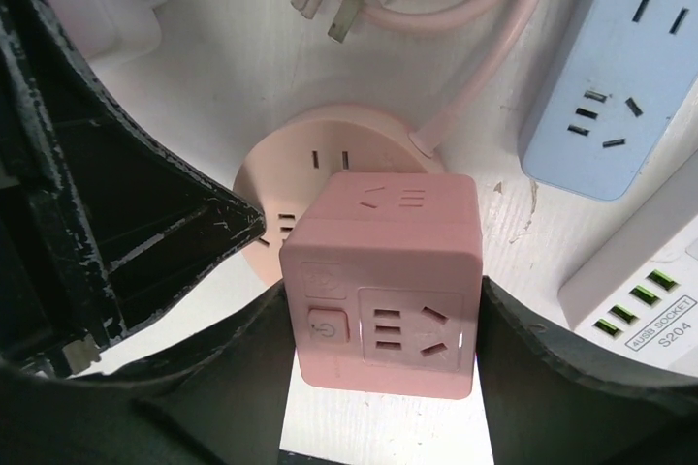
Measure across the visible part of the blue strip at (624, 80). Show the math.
Real size ≈ 4.7 cm
Edges: (563, 43), (677, 113)
Apparent size = √((677 - 563)² + (113 - 43)²) = 134 px
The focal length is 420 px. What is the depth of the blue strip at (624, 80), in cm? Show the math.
Depth = focal length × real size / apparent size = 420 × 4.7 / 134 = 14.7 cm
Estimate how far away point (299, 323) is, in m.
0.130
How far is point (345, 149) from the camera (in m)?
0.169
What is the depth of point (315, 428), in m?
0.295
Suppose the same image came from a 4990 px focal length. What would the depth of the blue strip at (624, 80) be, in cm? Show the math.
Depth = focal length × real size / apparent size = 4990 × 4.7 / 134 = 175.0 cm
